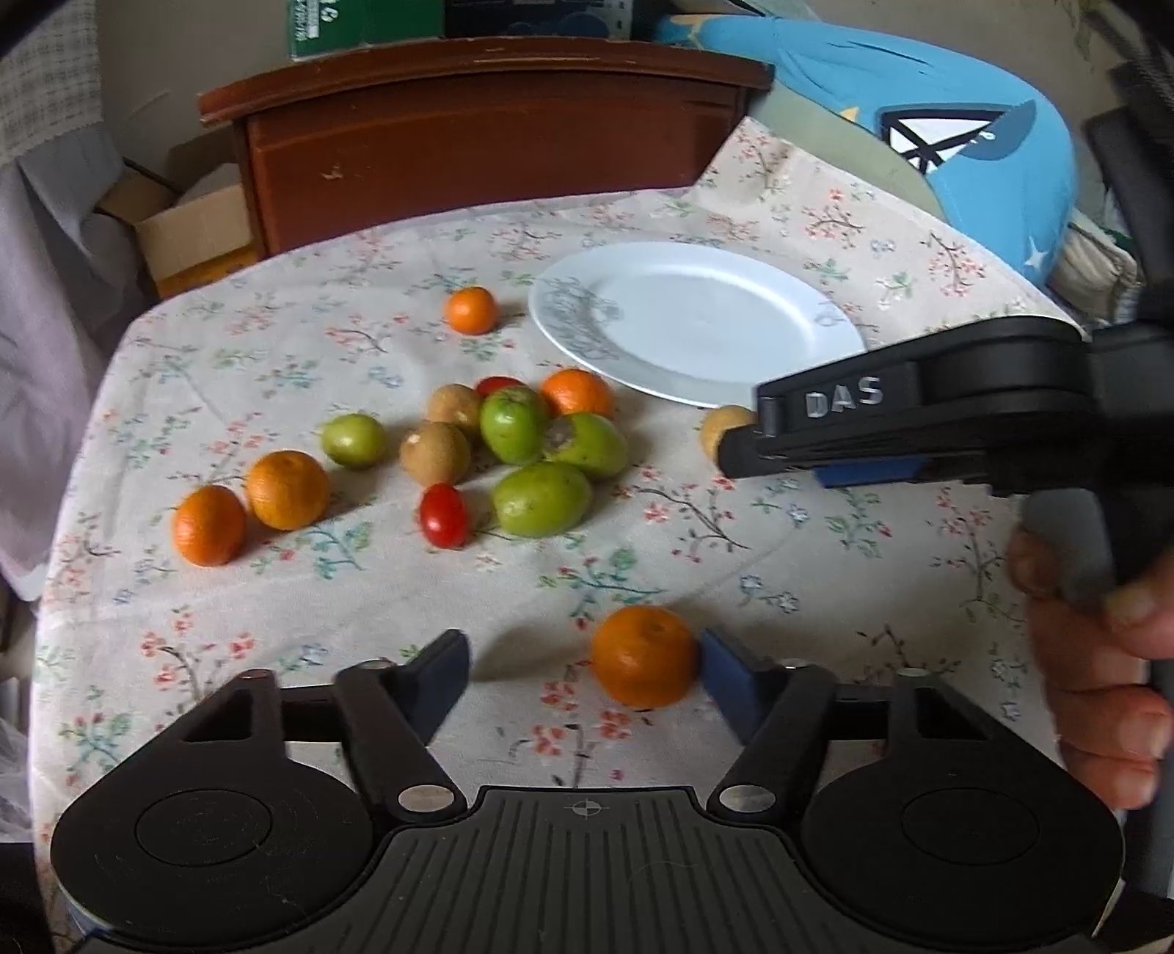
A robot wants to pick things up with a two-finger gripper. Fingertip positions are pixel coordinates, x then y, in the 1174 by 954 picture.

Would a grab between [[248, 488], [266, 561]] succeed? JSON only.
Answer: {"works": true}

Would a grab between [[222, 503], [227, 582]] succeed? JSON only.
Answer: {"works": true}

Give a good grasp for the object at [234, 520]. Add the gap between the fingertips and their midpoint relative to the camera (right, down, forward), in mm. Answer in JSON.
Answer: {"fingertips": [[172, 554], [354, 495]], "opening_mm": 86, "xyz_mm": [-132, 7, 191]}

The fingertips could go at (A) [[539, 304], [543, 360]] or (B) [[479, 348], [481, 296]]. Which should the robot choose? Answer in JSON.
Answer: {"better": "B", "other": "misses"}

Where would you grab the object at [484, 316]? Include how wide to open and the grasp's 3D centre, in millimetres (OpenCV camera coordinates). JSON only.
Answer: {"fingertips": [[440, 306], [510, 333]], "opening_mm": 58, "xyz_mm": [-67, -109, 300]}

